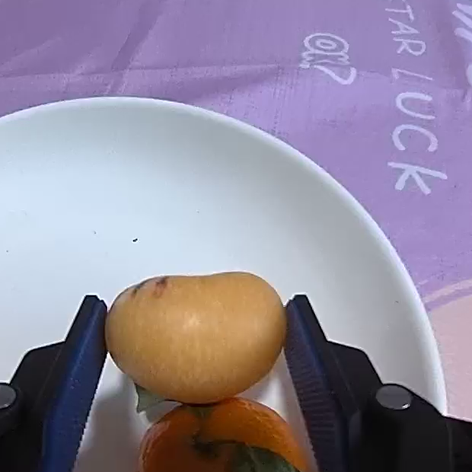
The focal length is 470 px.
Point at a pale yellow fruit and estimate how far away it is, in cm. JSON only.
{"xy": [196, 336], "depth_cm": 10.6}
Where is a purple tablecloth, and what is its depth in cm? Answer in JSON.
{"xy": [278, 12], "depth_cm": 29.4}
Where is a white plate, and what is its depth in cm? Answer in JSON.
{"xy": [65, 195], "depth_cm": 19.9}
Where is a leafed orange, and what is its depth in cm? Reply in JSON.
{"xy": [217, 469], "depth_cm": 9.5}
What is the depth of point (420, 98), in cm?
22.8
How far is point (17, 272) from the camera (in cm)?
18.7
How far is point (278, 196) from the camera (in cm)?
16.6
